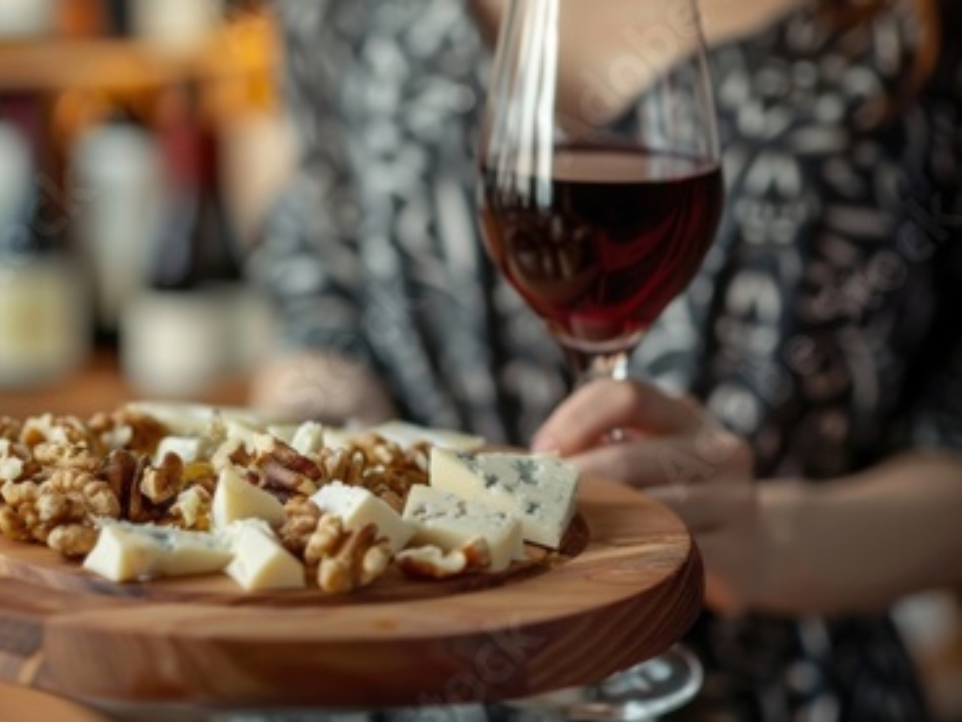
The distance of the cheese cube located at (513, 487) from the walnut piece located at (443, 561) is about 6.4 centimetres.
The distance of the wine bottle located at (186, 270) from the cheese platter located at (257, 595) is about 161.0 centimetres.
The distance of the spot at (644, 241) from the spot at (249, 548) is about 22.4 centimetres.
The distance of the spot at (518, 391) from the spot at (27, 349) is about 96.0 centimetres.
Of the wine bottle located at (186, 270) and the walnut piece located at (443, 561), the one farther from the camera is the wine bottle.
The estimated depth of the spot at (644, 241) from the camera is 109.7 centimetres.
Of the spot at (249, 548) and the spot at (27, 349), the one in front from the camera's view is the spot at (249, 548).
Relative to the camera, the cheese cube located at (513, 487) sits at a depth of 102.8 centimetres.
